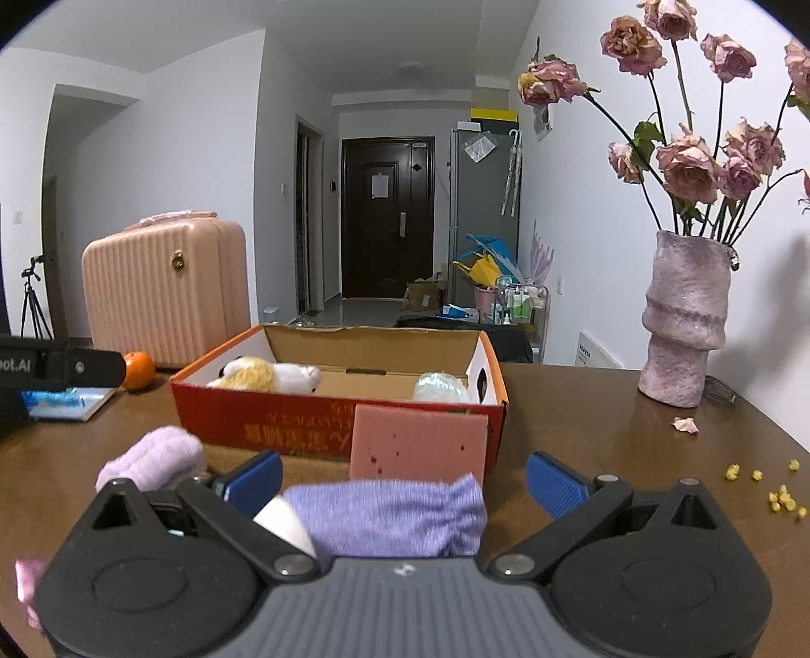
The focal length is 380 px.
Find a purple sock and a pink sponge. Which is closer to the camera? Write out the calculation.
Purple sock: pixel (395, 517), depth ≈ 21.7 cm
Pink sponge: pixel (418, 443), depth ≈ 26.9 cm
Depths: 21.7 < 26.9
Closer to the camera: purple sock
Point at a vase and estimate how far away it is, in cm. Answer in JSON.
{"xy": [684, 324], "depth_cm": 39.1}
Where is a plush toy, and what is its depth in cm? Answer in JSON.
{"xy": [269, 375], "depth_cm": 34.7}
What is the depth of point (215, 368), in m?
0.405
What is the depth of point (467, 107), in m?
3.783
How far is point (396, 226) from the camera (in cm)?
451.0
